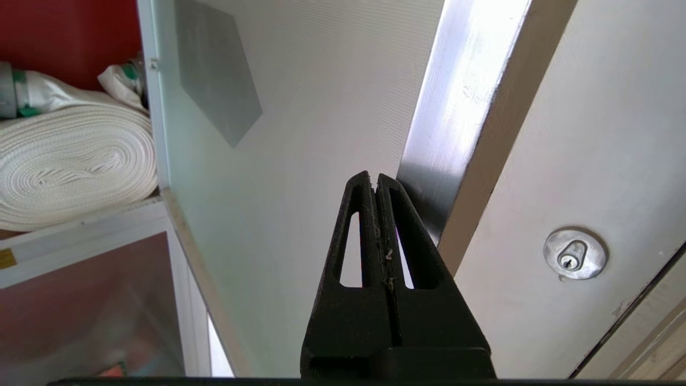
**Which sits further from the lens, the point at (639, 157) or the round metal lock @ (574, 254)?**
the round metal lock @ (574, 254)

